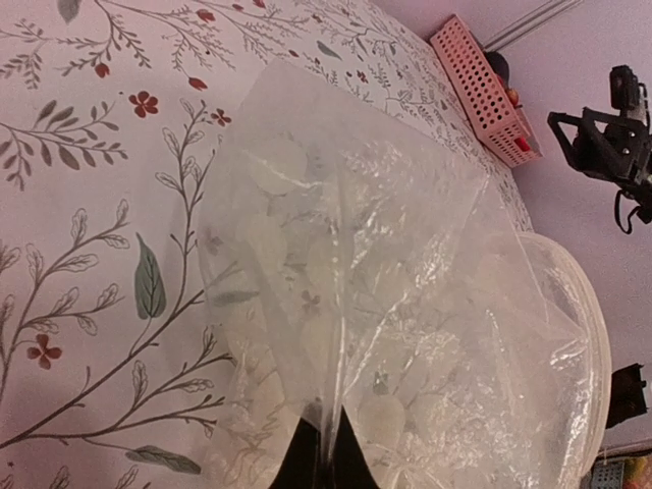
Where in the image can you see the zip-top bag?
(408, 306)

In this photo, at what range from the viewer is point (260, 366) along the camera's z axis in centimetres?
14.2

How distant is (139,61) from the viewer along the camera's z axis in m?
0.156

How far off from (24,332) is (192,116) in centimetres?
13.2

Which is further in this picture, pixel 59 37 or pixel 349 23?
pixel 349 23

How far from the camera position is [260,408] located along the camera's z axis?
5.23 inches

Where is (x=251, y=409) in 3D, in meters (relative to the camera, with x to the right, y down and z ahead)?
(-0.030, 0.071, 0.132)

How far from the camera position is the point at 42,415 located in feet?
0.267

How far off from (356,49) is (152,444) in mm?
387

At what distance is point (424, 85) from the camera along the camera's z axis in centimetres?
45.3

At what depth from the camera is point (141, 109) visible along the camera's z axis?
14.9 cm

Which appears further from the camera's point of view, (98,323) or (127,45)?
(127,45)

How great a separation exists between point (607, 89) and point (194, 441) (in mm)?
873

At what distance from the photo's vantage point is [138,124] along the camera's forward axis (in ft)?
0.477

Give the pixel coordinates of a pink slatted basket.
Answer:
(474, 87)

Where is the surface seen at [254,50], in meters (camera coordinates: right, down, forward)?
(-0.050, -0.138, 0.224)

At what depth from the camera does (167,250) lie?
0.138 metres

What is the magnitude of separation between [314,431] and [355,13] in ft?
1.554
